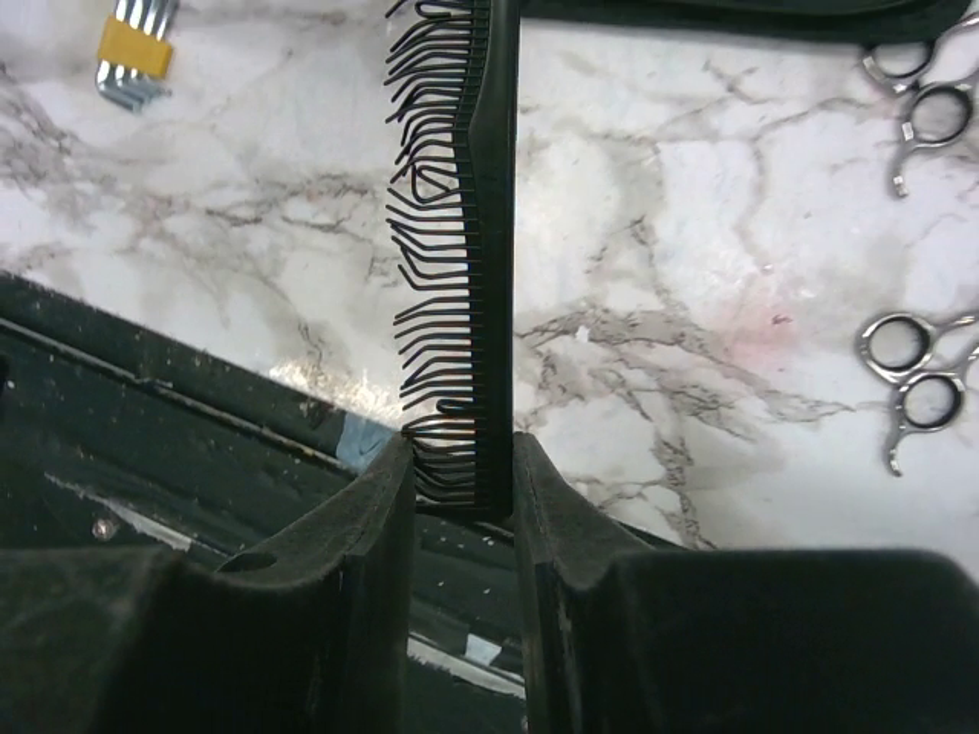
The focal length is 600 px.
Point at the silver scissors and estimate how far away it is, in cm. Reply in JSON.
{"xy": [906, 375], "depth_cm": 24.1}
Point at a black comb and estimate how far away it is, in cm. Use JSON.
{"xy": [467, 366], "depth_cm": 14.1}
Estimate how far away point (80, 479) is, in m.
0.314
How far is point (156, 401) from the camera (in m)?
0.308
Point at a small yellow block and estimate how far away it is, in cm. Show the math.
Location: (127, 46)
Edge pixels: (102, 37), (169, 59)
Size in pixels = √((169 - 102)² + (59 - 37)²) = 71 px
Actual size ≈ 3.3 cm
Depth = focal length × actual size / size in pixels = 600 × 3.3 / 71 = 27.9 cm
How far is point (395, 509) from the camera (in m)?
0.099
